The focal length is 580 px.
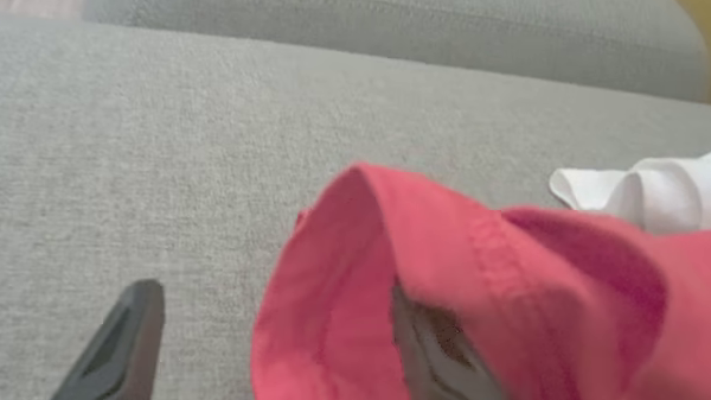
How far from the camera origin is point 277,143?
20.6cm

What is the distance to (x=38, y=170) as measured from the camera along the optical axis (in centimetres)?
16.3

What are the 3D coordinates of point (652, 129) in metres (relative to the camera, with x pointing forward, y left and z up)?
(0.303, -0.142, 0.033)

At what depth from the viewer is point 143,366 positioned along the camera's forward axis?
0.083 metres

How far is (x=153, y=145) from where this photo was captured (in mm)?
186

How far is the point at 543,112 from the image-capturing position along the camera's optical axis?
28.6cm

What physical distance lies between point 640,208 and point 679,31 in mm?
457

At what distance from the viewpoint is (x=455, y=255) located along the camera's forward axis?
9.5 cm

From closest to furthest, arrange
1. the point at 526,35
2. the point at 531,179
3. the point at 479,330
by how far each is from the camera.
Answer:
1. the point at 479,330
2. the point at 531,179
3. the point at 526,35

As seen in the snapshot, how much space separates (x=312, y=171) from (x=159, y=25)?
0.875ft

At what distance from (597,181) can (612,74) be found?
0.342 m

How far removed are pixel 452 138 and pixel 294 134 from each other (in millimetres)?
67

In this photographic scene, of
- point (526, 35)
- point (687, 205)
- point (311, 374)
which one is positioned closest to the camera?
point (311, 374)

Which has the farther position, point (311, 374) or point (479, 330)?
point (311, 374)

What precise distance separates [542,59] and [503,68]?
35 millimetres

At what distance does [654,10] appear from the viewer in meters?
0.570

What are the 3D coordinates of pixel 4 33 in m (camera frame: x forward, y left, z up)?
(0.224, 0.143, 0.069)

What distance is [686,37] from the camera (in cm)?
58.0

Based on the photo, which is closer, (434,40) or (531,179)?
(531,179)

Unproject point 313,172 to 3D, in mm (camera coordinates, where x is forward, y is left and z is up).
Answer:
(197, 14, 9)

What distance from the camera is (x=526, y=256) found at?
0.099 metres

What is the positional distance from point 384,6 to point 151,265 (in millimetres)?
347

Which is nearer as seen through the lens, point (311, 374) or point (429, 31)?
point (311, 374)
